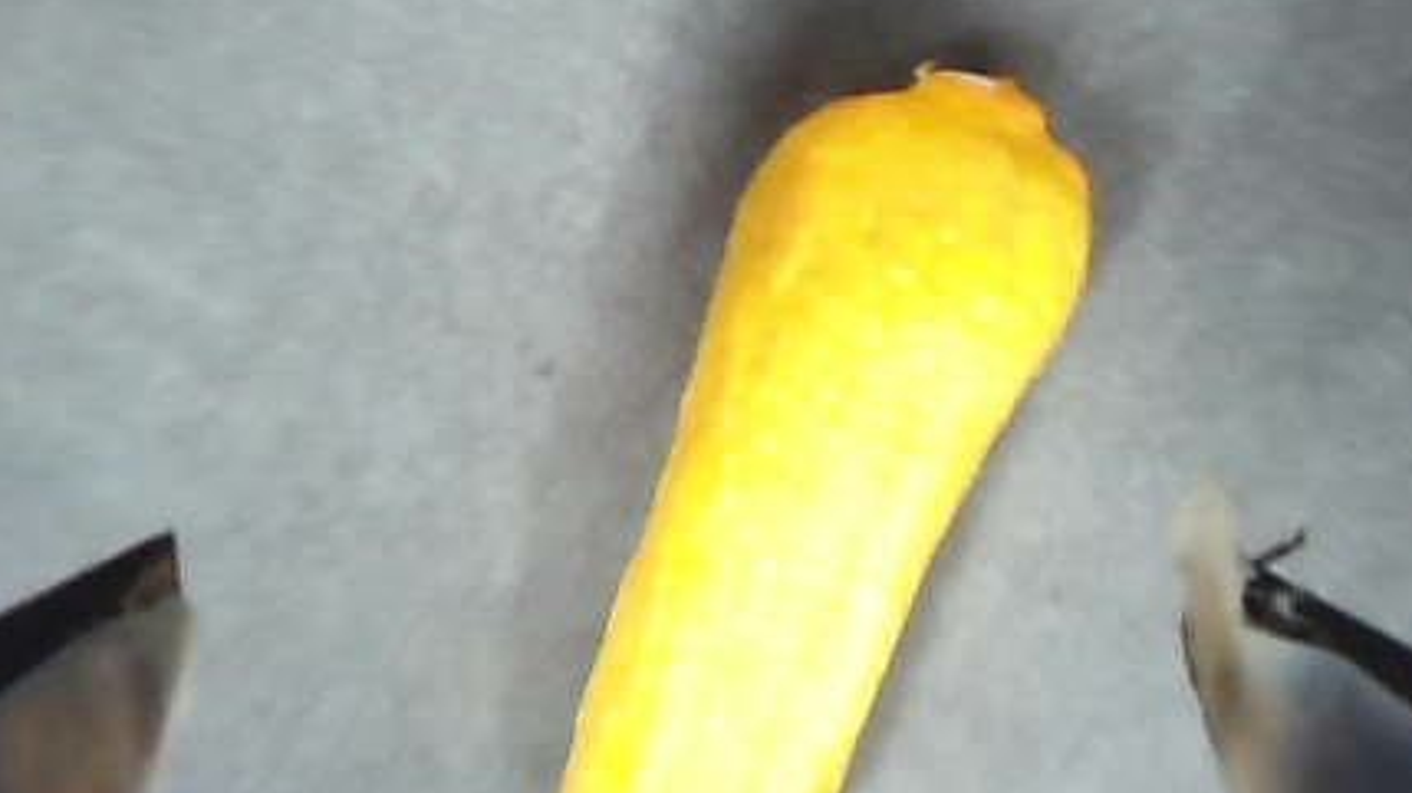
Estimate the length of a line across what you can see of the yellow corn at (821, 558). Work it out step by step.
True size ~ 3.4 cm
Opposite edges: (660, 483), (910, 600)
Size in pixels = sqrt((910 - 660)**2 + (600 - 483)**2) = 276 px
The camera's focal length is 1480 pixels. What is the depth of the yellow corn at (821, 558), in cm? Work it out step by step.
Depth = focal length * true size / size in pixels = 1480 * 3.4 / 276 = 18.2 cm
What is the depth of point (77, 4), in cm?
20.6
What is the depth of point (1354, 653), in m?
0.11
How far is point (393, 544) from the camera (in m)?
0.22
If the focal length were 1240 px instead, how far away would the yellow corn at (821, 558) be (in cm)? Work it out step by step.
Depth = focal length * true size / size in pixels = 1240 * 3.4 / 276 = 15.3 cm
